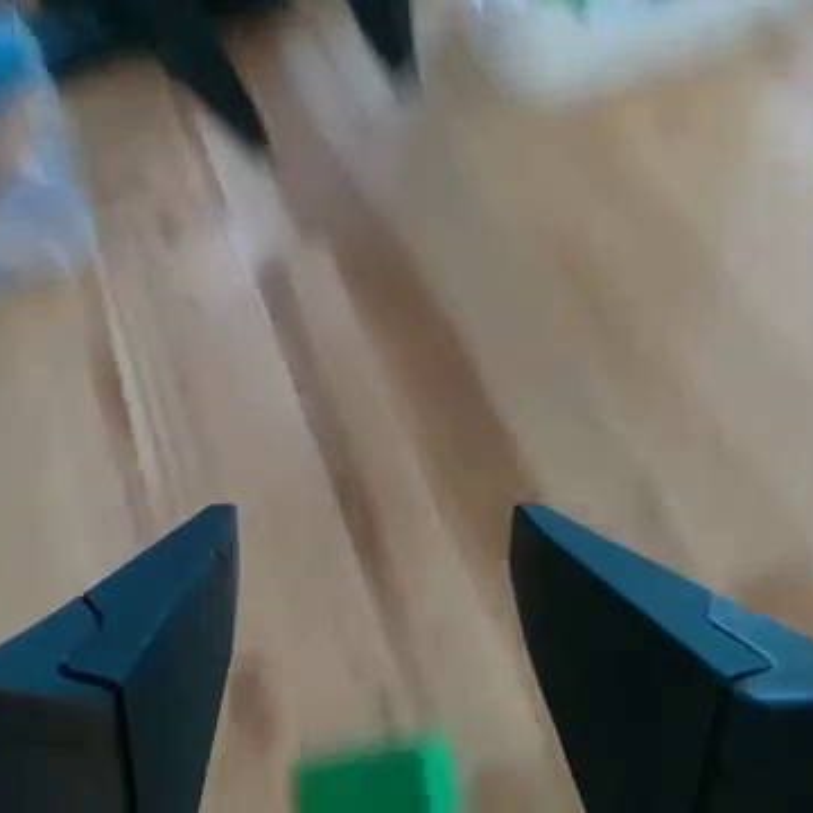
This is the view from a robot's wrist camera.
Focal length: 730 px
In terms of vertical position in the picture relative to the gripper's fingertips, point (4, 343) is further up.
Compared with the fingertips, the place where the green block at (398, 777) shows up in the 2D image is lower.
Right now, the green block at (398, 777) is 20 cm from the gripper tips.
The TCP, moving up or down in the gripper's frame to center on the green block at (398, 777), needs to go 17 cm down.
